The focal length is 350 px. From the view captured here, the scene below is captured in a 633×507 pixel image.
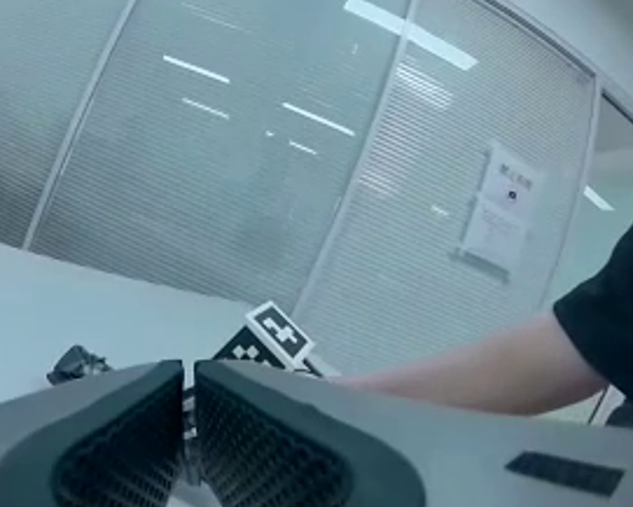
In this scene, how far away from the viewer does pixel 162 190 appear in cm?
118.6

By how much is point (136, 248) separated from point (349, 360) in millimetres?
936

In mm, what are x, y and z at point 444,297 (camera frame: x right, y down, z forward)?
(526, 184, 1528)

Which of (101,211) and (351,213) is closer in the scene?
(101,211)

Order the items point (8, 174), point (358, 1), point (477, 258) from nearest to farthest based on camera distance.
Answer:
point (8, 174) < point (358, 1) < point (477, 258)

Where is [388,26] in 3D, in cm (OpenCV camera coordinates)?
(35.1, -89.7, 132.8)

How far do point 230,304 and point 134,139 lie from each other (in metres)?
0.706

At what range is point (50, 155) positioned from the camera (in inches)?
41.16

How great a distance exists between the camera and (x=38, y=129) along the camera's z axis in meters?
1.015

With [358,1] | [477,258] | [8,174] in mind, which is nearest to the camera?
[8,174]

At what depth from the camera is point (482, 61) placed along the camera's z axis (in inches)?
57.27

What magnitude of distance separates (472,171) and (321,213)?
0.674m

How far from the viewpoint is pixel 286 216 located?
1318 millimetres

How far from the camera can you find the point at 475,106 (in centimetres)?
146.3

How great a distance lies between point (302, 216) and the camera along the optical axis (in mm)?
1334

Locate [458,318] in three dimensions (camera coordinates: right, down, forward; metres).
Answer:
(0.600, 0.276, 1.560)

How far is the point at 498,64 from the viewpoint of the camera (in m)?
1.478

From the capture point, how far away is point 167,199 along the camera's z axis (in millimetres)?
1196

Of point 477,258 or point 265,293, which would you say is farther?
point 477,258

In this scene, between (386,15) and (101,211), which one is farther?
(386,15)

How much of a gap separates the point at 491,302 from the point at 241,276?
1077mm

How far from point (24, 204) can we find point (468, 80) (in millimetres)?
1913

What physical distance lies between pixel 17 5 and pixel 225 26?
3.117ft
